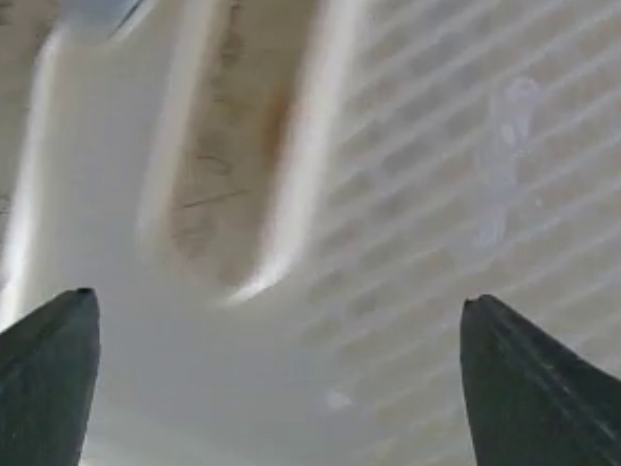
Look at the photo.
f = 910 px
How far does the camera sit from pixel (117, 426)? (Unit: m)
0.22 meters
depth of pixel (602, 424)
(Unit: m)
0.09 meters
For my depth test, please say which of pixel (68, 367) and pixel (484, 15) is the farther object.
pixel (484, 15)
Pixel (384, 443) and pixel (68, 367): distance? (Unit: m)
0.10 meters
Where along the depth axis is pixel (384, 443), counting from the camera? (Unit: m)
0.21 meters
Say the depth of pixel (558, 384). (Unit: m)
0.10 meters
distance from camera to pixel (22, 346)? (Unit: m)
0.12 meters
